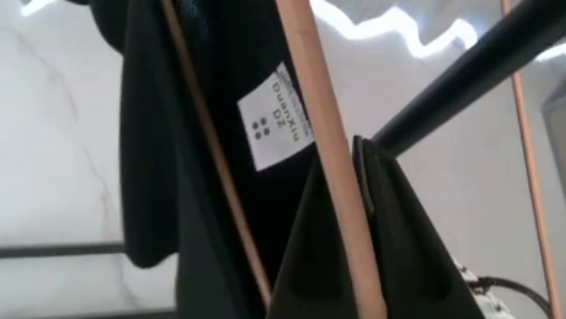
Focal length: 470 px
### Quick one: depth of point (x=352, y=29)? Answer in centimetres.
Roughly 128 cm

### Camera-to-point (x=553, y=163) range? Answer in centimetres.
Roughly 132 cm

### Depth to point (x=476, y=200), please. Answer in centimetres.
Roughly 125 cm

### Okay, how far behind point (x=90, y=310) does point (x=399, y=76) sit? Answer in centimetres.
Roughly 33 cm

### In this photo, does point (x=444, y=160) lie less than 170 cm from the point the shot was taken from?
Yep

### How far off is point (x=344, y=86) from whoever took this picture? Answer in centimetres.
Roughly 126 cm

